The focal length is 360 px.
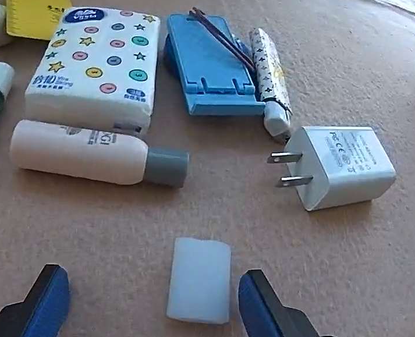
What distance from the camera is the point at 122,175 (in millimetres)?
137

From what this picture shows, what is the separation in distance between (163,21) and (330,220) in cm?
16.1

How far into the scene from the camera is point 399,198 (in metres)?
0.18

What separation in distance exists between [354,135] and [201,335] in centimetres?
11.5

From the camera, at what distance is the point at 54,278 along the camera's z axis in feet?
0.33

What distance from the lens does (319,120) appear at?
0.20 m

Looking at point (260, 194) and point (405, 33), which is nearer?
point (260, 194)

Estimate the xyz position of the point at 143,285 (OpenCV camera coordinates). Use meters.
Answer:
(-0.022, 0.042, 0.122)

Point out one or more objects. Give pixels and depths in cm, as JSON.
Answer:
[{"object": "white translucent cap", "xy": [199, 280], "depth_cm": 12.1}]

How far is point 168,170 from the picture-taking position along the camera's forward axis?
5.52 inches

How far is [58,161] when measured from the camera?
0.424 feet

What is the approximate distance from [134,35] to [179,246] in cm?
10.1

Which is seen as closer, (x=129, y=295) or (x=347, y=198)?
(x=129, y=295)

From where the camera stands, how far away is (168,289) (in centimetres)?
12.4

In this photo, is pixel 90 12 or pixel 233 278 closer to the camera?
pixel 233 278

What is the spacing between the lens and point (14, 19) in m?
0.17

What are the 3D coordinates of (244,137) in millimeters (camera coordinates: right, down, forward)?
(18, -15, 176)

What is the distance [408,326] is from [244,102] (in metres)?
0.13
